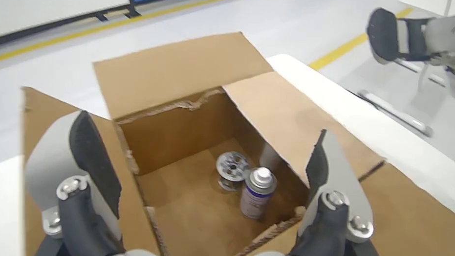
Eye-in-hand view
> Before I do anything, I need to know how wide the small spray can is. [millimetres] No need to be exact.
Around 43 mm.
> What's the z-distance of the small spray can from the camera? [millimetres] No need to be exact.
Around 331 mm.
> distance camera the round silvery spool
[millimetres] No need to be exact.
Around 402 mm.
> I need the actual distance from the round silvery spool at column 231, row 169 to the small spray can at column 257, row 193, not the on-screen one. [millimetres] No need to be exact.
Around 79 mm.
